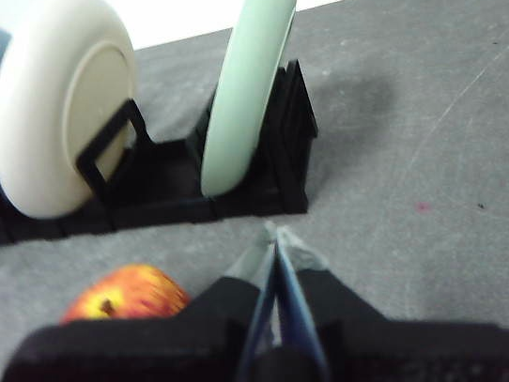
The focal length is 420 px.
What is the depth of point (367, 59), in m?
0.513
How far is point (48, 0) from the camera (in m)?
0.305
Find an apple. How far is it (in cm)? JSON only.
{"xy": [136, 290], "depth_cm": 22.7}
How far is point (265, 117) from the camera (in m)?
0.291
